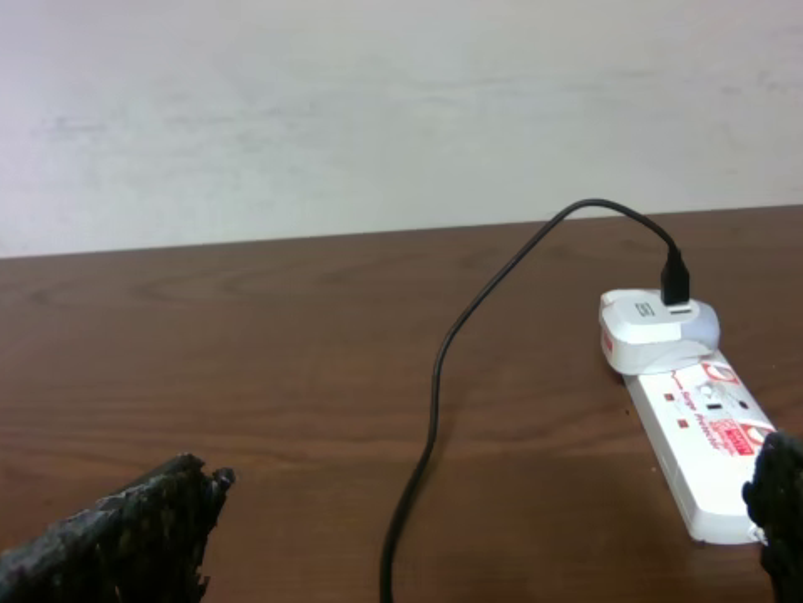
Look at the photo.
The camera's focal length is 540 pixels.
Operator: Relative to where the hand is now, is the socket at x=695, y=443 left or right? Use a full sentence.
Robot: The socket at x=695, y=443 lies to the gripper's right.
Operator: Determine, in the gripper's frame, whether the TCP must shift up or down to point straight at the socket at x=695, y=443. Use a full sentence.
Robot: For pointing at the socket at x=695, y=443, the required vertical shift in the end effector's frame is down.
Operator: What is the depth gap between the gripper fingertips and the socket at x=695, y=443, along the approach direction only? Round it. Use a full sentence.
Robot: The forward distance from the fingertips along the approach axis to the socket at x=695, y=443 is 16 centimeters.
